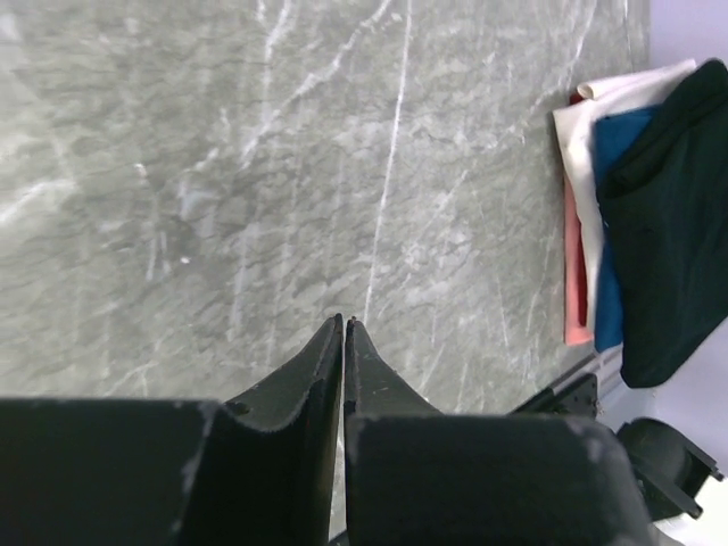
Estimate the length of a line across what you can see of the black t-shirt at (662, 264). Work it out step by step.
Physical size ~ 28.8 cm
Edge pixels: (662, 102), (662, 383)
Size in pixels = 383 - 102 = 281 px
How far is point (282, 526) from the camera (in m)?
0.061
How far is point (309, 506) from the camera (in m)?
0.068
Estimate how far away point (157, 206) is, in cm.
25.3
